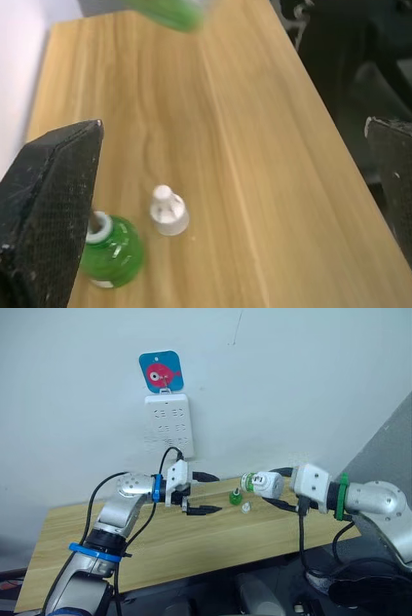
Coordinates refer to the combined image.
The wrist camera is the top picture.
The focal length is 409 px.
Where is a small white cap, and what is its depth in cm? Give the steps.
Location: (169, 210)
Endpoints: (151, 218), (184, 202)
Size in the image = sqrt((184 - 151)**2 + (218 - 202)**2) = 37 px
Real size ~ 2.7 cm
Distance from the camera = focal length * real size / size in the image = 409 * 2.7 / 37 = 29.8 cm
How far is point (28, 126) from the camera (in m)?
0.44
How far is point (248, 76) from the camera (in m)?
0.42
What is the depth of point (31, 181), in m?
0.07
